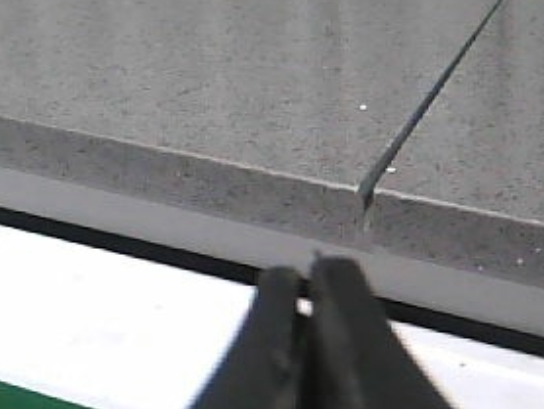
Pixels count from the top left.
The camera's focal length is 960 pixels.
* **camera range to point (179, 208):** 651mm
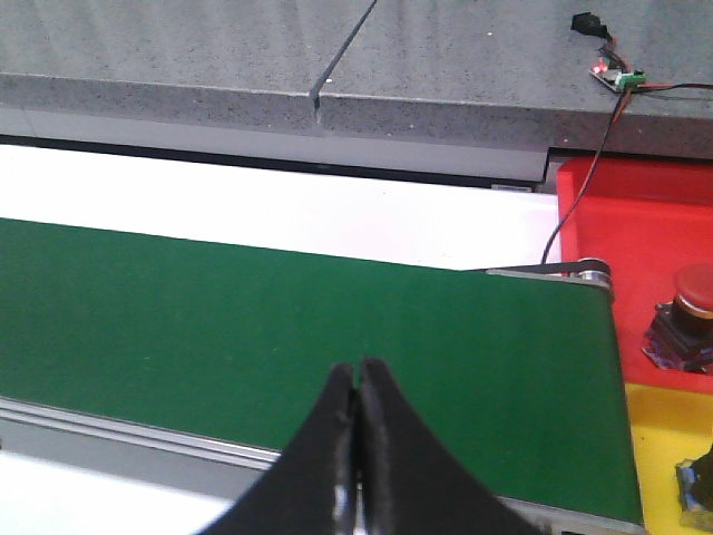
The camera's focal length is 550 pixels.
* **camera range to point (355, 51):** 587mm
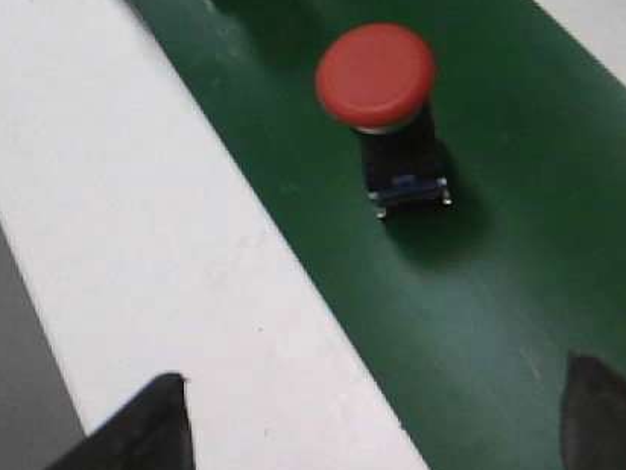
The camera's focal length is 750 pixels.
* **camera range to point (55, 350):** 384mm
